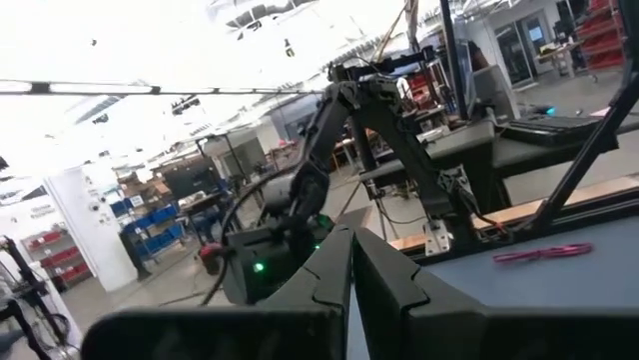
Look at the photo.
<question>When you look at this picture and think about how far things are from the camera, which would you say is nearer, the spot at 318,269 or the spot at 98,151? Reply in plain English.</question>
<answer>The spot at 318,269 is closer.</answer>
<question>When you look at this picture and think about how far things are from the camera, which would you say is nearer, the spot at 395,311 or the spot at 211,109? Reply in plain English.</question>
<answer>The spot at 395,311 is closer.</answer>
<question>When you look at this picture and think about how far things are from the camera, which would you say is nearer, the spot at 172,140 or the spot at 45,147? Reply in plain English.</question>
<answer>The spot at 45,147 is closer.</answer>
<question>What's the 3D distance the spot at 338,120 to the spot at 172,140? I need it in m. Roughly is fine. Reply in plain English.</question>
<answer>I get 4.7 m.</answer>
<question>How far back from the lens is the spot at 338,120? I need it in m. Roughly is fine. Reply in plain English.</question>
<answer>Depth: 0.5 m.</answer>
